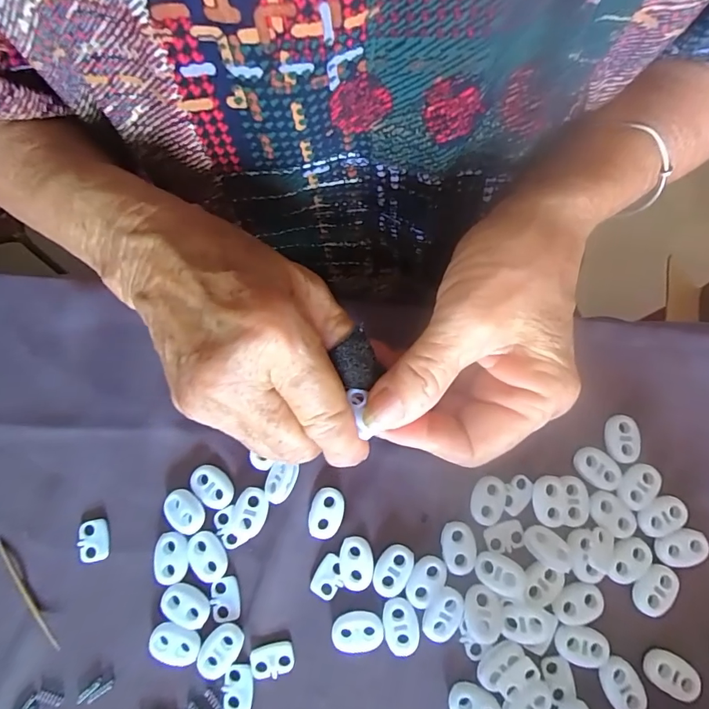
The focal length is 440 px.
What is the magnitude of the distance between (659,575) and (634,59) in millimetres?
225

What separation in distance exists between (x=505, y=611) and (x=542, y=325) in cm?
12.8

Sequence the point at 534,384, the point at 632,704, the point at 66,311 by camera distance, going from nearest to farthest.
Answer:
1. the point at 534,384
2. the point at 632,704
3. the point at 66,311

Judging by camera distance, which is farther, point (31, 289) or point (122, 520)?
point (31, 289)

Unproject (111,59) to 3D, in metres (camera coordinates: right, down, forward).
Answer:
(-0.097, -0.118, 0.177)

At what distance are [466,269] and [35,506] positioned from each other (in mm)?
229

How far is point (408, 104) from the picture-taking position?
0.17 m

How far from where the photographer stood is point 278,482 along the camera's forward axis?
208 millimetres

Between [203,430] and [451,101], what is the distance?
0.18 meters

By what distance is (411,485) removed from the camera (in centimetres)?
21.5

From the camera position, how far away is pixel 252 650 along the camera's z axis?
19.6 cm

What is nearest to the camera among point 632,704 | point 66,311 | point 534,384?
point 534,384

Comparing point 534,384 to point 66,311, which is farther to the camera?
point 66,311

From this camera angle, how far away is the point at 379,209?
0.23 metres

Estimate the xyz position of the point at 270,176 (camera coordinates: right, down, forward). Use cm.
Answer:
(-3.9, -8.3, 20.5)

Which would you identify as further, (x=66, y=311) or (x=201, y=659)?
(x=66, y=311)

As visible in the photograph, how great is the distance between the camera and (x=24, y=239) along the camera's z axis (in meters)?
0.44

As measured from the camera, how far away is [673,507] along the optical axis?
203 mm

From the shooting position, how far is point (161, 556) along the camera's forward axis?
0.668ft

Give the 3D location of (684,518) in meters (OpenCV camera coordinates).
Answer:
(0.150, 0.075, 0.202)

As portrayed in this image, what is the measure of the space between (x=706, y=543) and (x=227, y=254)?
241 millimetres

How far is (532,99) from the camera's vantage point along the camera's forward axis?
0.551ft

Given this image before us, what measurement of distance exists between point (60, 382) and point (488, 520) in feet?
0.74
